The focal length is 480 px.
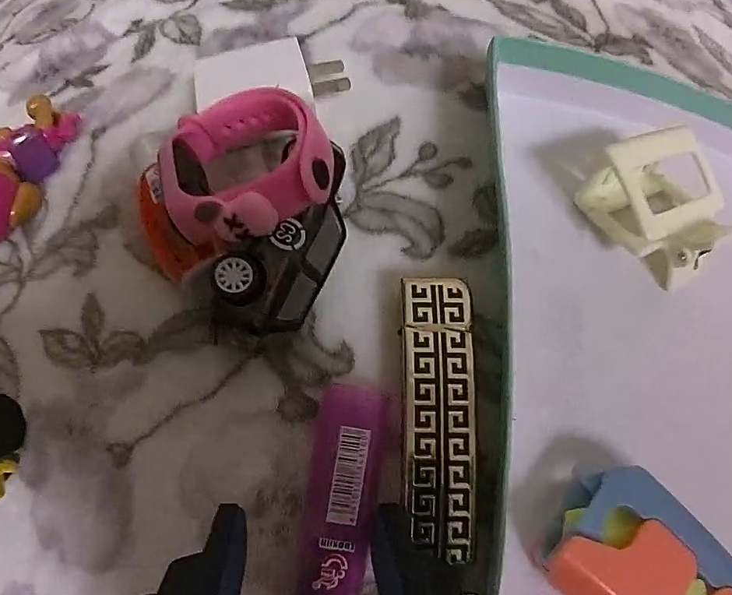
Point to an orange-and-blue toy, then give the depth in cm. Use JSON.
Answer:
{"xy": [645, 575], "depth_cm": 9.4}

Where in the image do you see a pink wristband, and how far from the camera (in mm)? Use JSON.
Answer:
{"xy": [251, 165], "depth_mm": 175}

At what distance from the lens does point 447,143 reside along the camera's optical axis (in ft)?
0.580

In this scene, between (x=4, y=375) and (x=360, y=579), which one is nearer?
(x=360, y=579)

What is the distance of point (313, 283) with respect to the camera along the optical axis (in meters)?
0.132

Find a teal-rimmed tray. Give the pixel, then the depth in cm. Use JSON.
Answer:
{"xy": [591, 366], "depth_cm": 13.9}

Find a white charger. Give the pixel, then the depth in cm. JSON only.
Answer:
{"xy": [251, 72], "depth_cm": 16.2}

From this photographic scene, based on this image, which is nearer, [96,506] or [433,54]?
[96,506]

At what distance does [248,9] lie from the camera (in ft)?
0.711

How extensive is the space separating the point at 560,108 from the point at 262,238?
141 millimetres

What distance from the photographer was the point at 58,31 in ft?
0.793

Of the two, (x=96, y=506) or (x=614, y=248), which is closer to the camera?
(x=96, y=506)

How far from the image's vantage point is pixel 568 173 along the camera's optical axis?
0.552 ft

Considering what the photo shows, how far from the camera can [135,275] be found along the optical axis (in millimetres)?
158

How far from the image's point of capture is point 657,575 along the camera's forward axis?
0.310ft

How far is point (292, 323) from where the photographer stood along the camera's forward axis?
128 millimetres

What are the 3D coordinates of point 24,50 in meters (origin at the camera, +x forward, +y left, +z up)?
(0.239, 0.223, 0.190)

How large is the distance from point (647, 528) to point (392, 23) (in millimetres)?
223

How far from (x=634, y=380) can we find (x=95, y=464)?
179mm

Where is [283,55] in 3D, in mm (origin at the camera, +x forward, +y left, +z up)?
(166, 28, 94)

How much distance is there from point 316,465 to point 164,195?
0.086 m

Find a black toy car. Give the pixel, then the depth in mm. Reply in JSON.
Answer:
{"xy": [283, 264], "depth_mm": 127}

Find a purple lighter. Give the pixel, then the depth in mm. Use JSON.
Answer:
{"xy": [334, 521], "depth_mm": 115}
